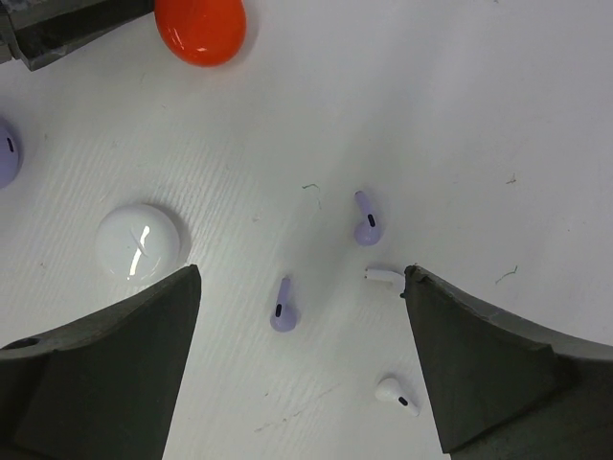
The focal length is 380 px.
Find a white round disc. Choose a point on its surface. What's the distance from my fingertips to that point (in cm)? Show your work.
Where the fingertips would meet: pixel (302, 273), depth ≈ 14.9 cm
White round disc: pixel (137, 239), depth ≈ 21.5 cm
Ahead = object depth - fingertip depth = 21.5 - 14.9 = 6.6 cm
Right of the fingertips ≈ -9.6 cm
Down from the fingertips ≈ -1.2 cm
Straight-line distance = √(ahead² + right² + down²) = √(6.6² + (-9.6)² + (-1.2)²) = 11.7 cm
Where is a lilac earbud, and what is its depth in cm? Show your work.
Location: (367, 234)
Edge pixels: (367, 198), (367, 245)
Apparent size = 245 - 198 = 47 px
True size ≈ 2.8 cm
Distance from the camera = focal length · true size / apparent size = 380 · 2.8 / 47 = 22.6 cm
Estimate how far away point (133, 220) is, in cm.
21.7
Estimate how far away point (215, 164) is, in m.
0.230
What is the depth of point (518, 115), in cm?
22.8
